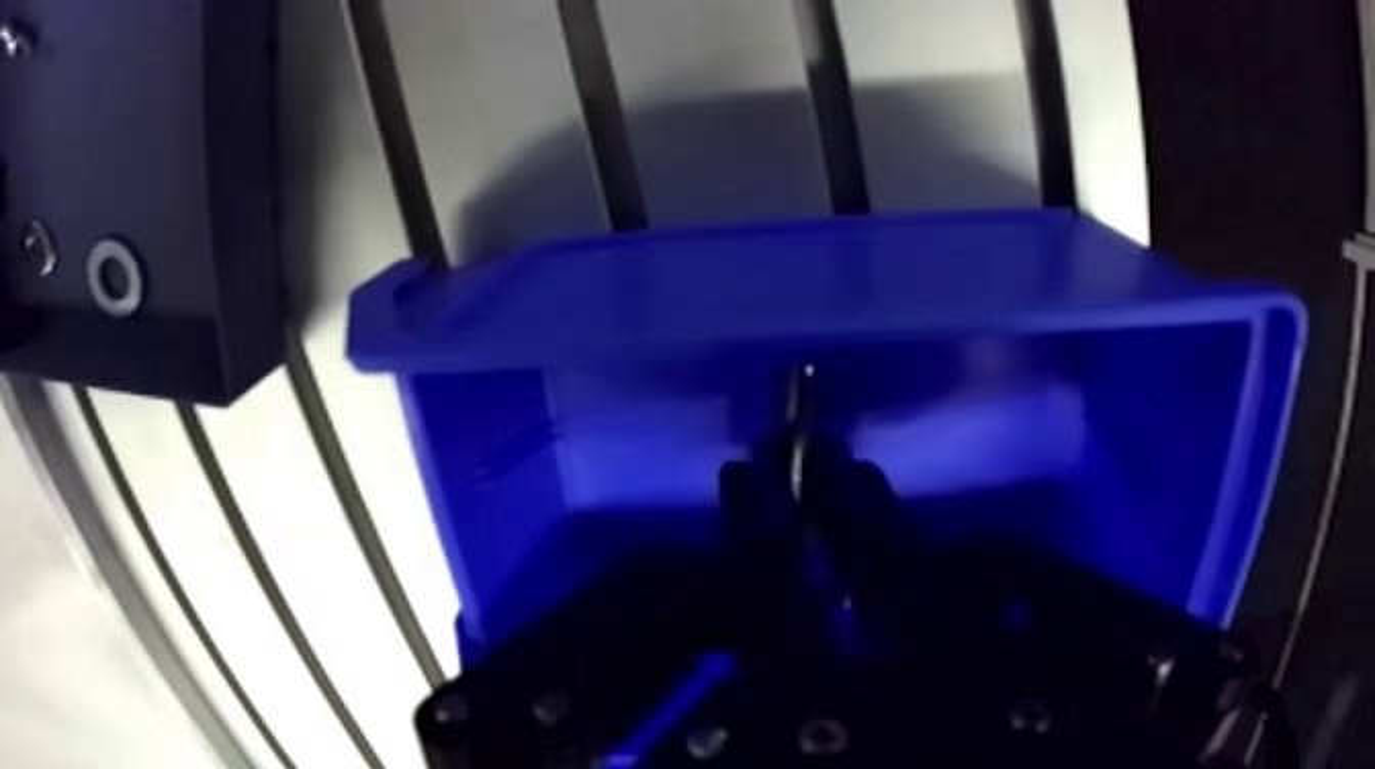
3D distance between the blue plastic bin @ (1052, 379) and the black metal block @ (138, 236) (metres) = 0.248
